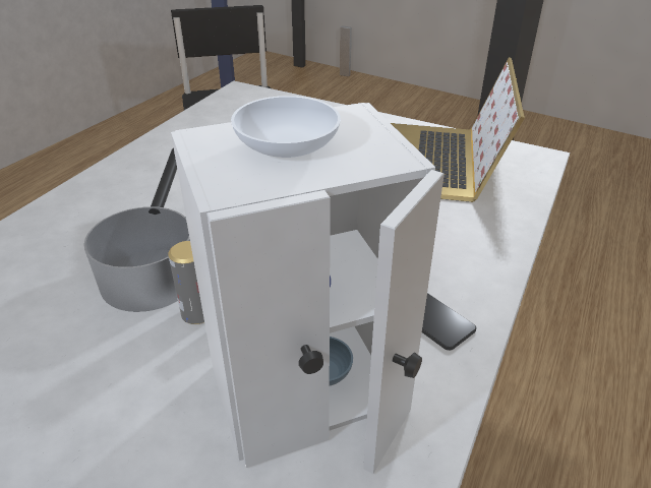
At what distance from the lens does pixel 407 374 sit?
0.613 meters

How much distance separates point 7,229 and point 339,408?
2.509 feet

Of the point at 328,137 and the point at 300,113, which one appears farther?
the point at 300,113

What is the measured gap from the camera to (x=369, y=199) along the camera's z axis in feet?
2.430

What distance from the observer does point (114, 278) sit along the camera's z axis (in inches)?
36.14

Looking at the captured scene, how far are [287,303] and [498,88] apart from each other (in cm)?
95.5

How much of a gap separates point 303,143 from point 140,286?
1.599ft

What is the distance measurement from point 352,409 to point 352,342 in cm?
12.4

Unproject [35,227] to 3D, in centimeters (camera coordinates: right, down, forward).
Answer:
(-56.3, -3.3, 115.0)

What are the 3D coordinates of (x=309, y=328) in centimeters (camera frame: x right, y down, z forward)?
(-1.7, 9.2, 62.7)

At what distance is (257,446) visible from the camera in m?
0.716

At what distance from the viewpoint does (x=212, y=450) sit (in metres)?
0.756

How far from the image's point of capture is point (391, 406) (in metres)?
0.690

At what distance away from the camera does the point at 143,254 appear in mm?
1075

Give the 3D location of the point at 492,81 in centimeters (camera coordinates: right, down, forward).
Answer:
(73.3, -71.1, 251.6)

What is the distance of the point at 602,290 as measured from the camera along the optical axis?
94.84 inches

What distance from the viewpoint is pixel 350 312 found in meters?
0.679

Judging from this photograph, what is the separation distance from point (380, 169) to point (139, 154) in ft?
3.143

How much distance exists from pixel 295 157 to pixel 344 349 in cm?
35.7
